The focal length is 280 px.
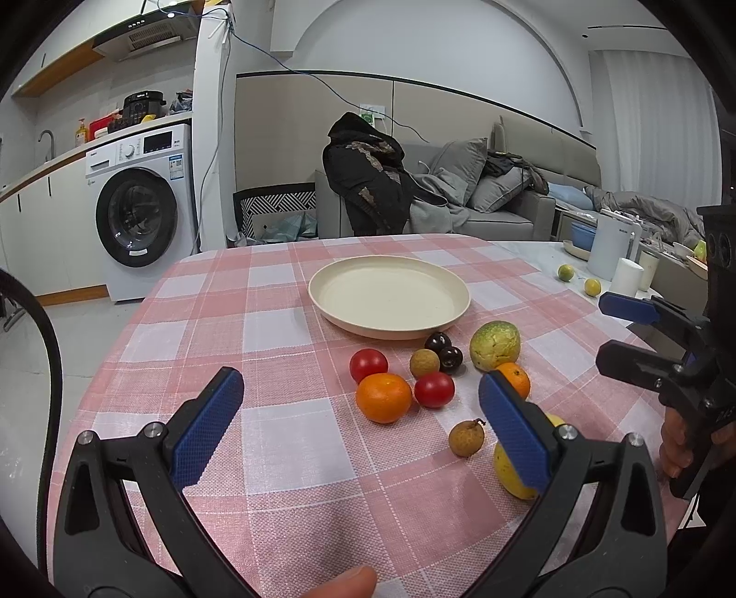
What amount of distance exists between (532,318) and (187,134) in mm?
1342

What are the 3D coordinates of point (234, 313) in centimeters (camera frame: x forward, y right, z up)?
(31.9, -15.4, -3.0)

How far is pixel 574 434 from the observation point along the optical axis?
0.063 m

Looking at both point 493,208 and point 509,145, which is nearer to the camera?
point 493,208

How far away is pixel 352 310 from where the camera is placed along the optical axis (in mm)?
328

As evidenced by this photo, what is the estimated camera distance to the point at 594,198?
5.670 ft

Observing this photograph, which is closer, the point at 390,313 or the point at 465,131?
the point at 390,313

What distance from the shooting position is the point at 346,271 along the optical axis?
1.320 feet

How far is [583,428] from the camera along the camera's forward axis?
0.161m

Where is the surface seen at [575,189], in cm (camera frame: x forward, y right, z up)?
(177.1, 182.0, 83.8)

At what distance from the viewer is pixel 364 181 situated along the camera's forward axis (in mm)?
985

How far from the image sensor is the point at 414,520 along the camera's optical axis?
0.121 m

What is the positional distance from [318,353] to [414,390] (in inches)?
3.99

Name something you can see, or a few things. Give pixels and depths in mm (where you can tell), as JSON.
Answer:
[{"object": "yellow fruit", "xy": [508, 471]}, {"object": "washing machine", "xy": [137, 207], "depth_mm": 1060}, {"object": "green-yellow fruit", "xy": [494, 344], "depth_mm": 219}, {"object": "white kettle", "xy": [609, 248]}, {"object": "empty cream plate", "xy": [388, 301], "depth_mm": 351}]

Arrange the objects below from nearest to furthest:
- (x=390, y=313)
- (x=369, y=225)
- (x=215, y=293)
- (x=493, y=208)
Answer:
1. (x=390, y=313)
2. (x=215, y=293)
3. (x=369, y=225)
4. (x=493, y=208)

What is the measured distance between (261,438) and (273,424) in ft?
0.051

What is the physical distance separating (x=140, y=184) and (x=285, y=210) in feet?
3.023

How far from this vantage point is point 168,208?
0.968 metres
